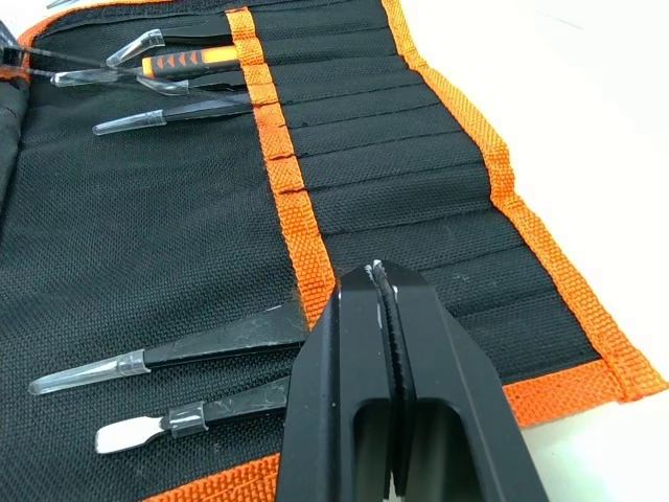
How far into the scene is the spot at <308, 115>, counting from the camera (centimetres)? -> approximately 14.9 centimetres
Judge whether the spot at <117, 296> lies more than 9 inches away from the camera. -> no
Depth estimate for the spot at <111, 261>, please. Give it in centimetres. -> approximately 11.3 centimetres
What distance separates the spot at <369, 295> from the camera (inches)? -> approximately 3.1 inches
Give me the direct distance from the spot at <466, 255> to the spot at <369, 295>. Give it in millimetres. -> approximately 47 millimetres
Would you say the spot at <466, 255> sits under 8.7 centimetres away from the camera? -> no
